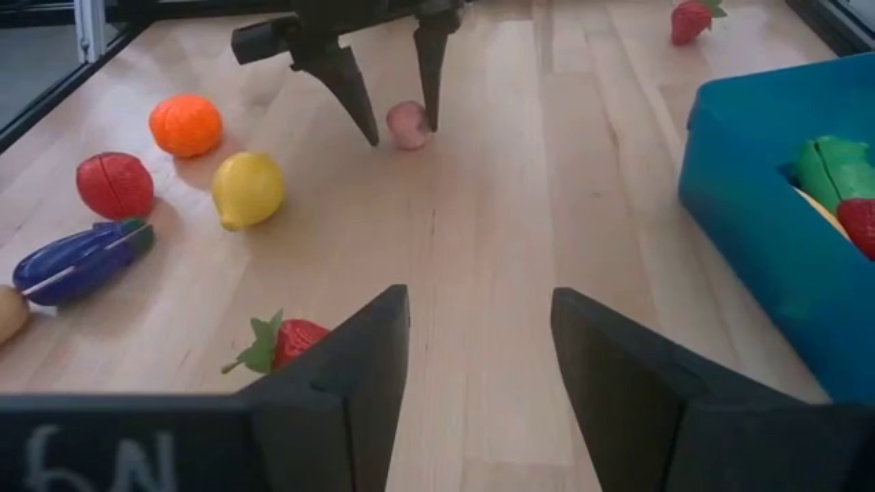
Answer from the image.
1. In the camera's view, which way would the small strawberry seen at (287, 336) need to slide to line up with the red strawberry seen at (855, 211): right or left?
right
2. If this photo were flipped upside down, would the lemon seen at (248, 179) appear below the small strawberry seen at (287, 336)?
yes
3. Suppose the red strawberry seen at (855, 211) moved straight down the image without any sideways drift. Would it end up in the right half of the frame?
yes
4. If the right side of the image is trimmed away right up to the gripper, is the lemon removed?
no
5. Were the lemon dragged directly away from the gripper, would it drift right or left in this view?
left
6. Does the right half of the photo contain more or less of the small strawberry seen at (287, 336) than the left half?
less
